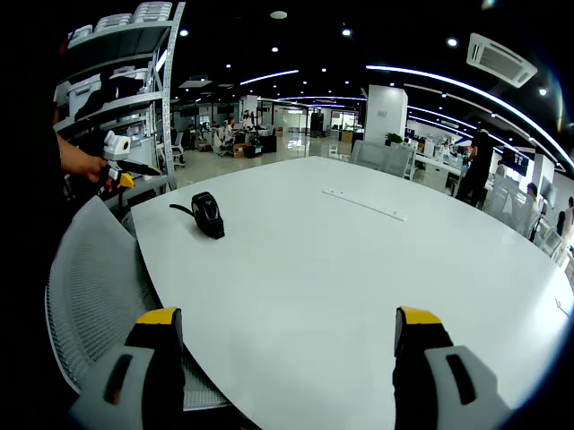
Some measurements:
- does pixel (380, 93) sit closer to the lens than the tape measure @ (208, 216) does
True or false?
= false
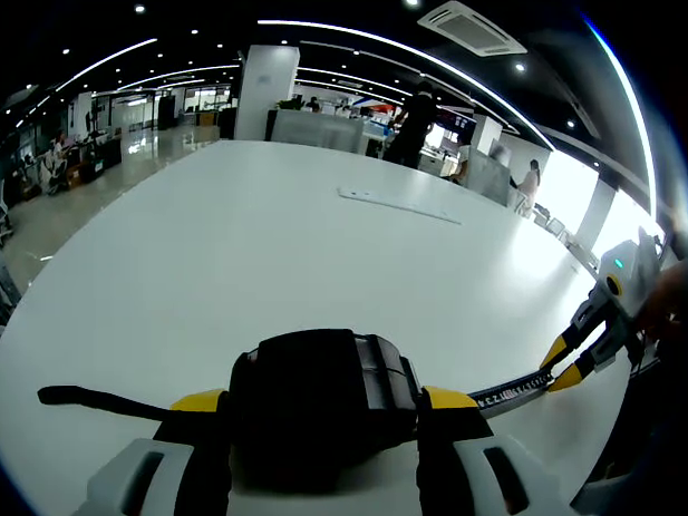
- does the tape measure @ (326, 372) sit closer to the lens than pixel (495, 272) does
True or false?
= true
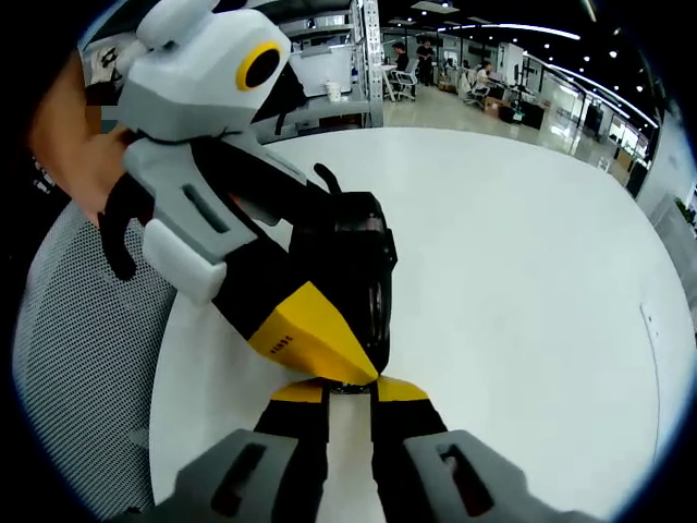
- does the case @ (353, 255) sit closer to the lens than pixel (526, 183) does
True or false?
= true
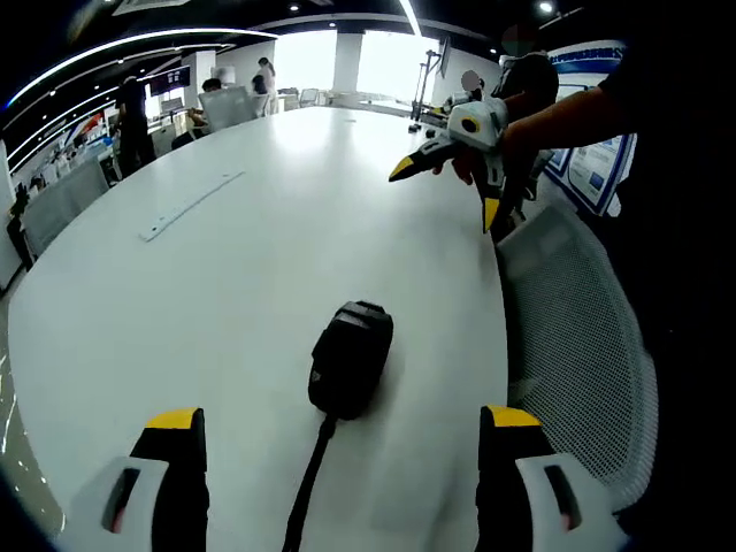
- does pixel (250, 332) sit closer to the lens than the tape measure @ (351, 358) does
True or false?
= false
